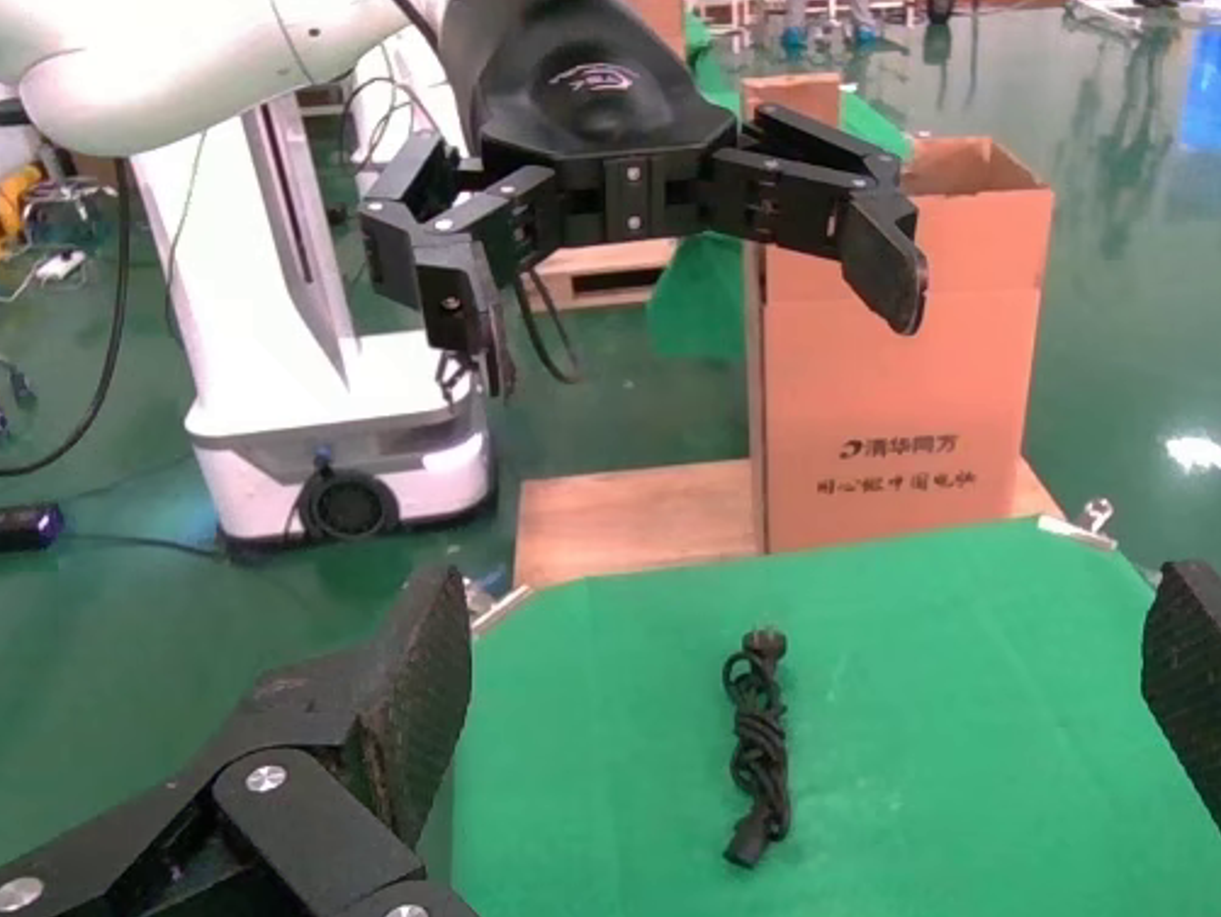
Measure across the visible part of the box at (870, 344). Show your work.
True size ≈ 39.5 cm
Opposite edges: (759, 348), (1034, 340)
Size in pixels = √((1034 - 759)² + (348 - 340)²) = 275 px
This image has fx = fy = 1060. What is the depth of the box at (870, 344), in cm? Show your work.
Depth = focal length · true size / size in pixels = 1060 · 39.5 / 275 = 152.3 cm
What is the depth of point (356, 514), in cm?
239.7
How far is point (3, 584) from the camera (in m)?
2.381
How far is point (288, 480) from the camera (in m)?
2.339
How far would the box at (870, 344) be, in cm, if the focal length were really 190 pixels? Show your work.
Depth = focal length · true size / size in pixels = 190 · 39.5 / 275 = 27.3 cm
